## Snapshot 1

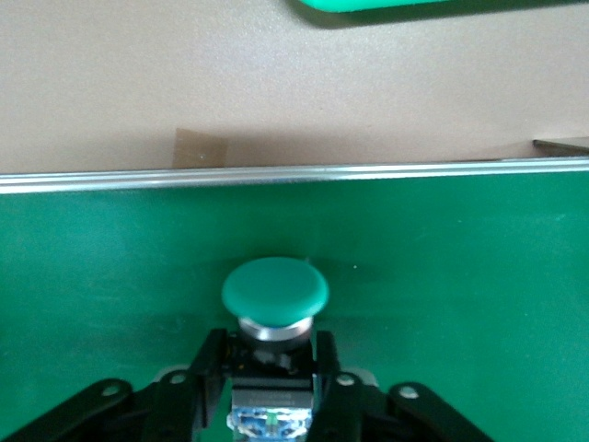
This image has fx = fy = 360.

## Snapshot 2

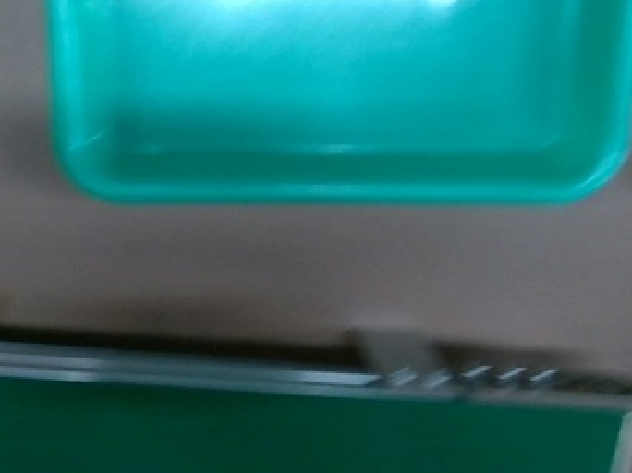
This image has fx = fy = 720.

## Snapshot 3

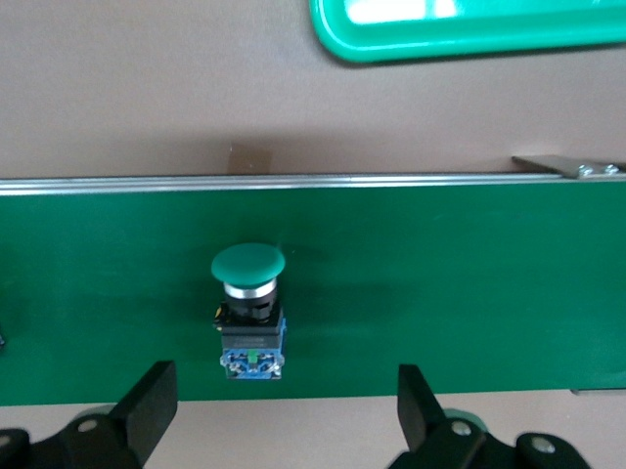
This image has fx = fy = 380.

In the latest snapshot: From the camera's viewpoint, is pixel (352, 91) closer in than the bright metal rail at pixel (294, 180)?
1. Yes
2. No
2.
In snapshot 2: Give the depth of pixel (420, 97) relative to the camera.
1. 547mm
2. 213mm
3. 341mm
3.
